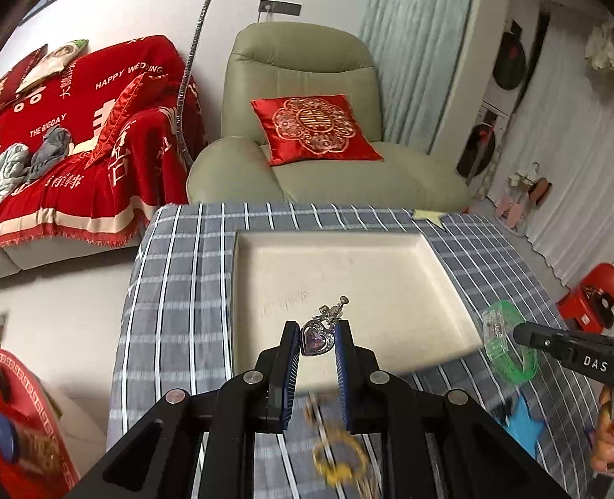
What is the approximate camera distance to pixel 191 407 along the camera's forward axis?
61 millimetres

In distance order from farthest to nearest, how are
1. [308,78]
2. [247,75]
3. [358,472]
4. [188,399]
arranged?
1. [308,78]
2. [247,75]
3. [358,472]
4. [188,399]

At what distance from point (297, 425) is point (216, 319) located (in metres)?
0.15

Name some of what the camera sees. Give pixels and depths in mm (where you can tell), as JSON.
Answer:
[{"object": "checked tablecloth", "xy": [170, 270], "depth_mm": 306}, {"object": "yellow bracelet", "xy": [340, 462]}, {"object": "tray", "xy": [249, 270], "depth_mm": 327}, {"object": "heart pendant", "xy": [317, 340], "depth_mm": 120}]

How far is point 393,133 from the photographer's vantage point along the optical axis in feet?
3.98

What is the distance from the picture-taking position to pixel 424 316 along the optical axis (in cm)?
30.7

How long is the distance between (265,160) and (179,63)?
0.90m

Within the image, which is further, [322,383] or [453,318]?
[453,318]

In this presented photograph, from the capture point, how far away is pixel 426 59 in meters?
0.86

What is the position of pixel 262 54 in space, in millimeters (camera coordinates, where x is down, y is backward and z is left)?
(-881, -893, 211)

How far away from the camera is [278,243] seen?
14.03 inches

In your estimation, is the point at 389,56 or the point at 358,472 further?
the point at 389,56

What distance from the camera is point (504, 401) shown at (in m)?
0.21

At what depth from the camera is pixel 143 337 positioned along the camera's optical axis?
0.23 metres

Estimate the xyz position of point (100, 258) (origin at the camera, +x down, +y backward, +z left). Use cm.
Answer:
(2.7, -94.4, 100.7)

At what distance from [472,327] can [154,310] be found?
398 mm

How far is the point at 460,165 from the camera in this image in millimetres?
1578

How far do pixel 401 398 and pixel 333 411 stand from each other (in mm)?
188
